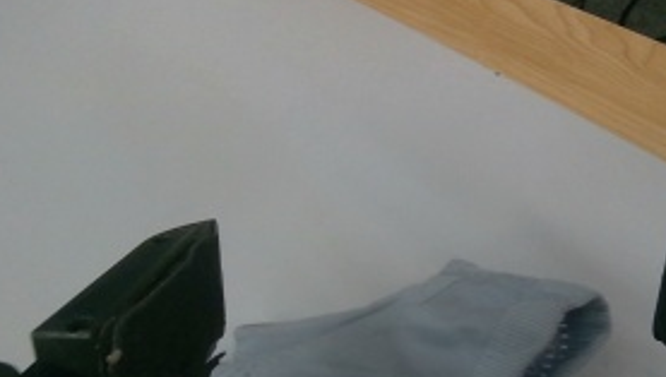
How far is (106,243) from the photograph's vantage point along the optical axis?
0.27 m

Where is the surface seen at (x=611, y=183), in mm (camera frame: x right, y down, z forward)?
(127, -2, 226)

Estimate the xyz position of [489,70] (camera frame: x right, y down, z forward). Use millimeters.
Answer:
(87, -65, 285)

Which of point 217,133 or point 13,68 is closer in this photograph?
point 217,133

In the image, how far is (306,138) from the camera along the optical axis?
281 millimetres

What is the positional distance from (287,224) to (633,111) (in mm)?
196

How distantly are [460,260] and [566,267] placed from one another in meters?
0.04

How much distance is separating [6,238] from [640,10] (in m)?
1.38

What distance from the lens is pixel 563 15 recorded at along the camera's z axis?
33.1 cm

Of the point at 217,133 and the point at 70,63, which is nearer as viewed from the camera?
the point at 217,133

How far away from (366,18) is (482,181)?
0.487ft

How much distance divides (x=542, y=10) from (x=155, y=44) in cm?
25.6

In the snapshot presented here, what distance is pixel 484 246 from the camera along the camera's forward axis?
22.0cm

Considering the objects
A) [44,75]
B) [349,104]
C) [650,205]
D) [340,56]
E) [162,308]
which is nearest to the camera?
[162,308]

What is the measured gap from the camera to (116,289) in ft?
0.23

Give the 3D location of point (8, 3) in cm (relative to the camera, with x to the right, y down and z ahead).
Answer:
(-24.6, -14.1, 43.4)

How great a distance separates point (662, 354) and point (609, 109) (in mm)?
148

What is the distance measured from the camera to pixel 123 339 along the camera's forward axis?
65 mm

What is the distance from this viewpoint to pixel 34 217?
11.30 inches

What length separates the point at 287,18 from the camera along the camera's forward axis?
35.2 centimetres

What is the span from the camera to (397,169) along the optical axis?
0.26 metres

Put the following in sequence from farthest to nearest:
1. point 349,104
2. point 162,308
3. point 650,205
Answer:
point 349,104 → point 650,205 → point 162,308
